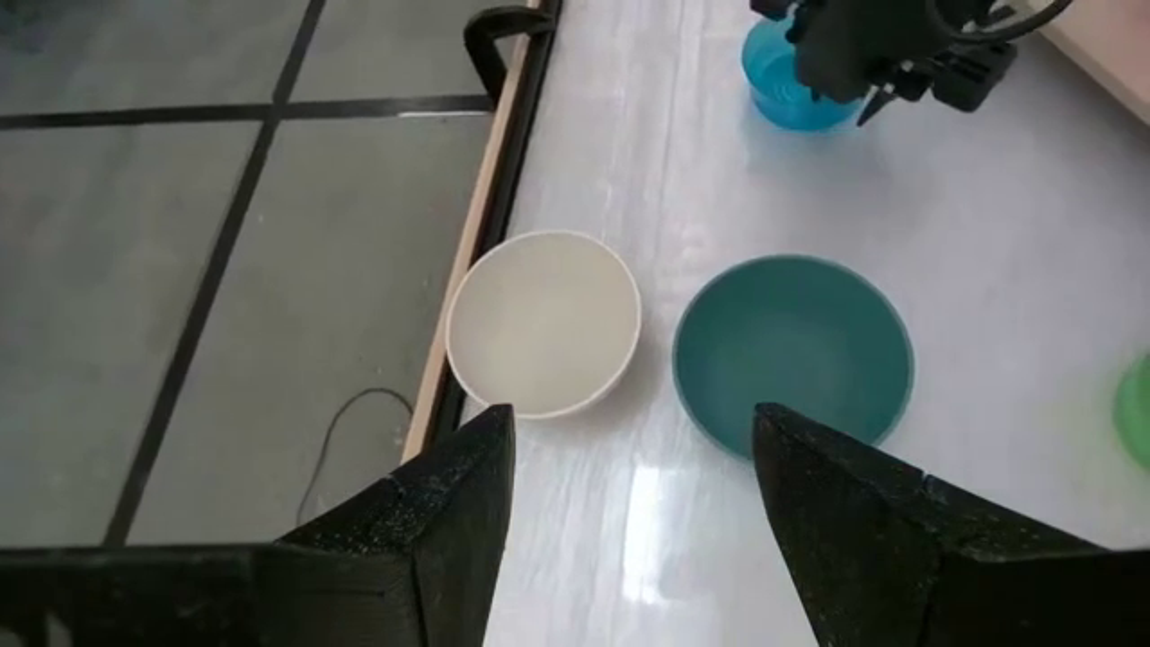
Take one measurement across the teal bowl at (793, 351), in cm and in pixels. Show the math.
Actual span: about 15.7 cm
Edge pixels: (672, 367), (907, 340)
Span in pixels = sqrt((907 - 672)^2 + (367 - 340)^2) = 237 px
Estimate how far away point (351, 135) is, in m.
1.97
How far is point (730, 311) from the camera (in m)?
0.44
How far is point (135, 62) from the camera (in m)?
2.45
